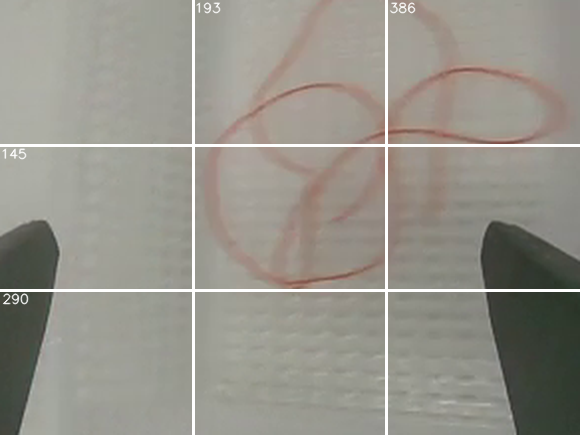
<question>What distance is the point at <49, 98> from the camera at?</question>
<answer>The distance between the lens and the point at <49, 98> is 21.3 inches.</answer>
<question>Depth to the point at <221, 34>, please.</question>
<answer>Relative to the camera, the point at <221, 34> sits at a depth of 18.3 inches.</answer>
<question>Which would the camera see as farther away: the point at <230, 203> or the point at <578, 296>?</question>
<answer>Comparing the point at <230, 203> with the point at <578, 296>, the object at greater depth is the point at <230, 203>.</answer>
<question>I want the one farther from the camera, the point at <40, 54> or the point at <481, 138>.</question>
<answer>Of the point at <40, 54> and the point at <481, 138>, the camera is farther from the point at <40, 54>.</answer>
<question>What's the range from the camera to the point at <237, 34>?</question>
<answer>From where the picture was taken, the point at <237, 34> is about 18.7 inches away.</answer>
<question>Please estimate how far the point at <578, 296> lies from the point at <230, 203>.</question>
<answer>The straight-line distance between the point at <578, 296> and the point at <230, 203> is 14.2 inches.</answer>
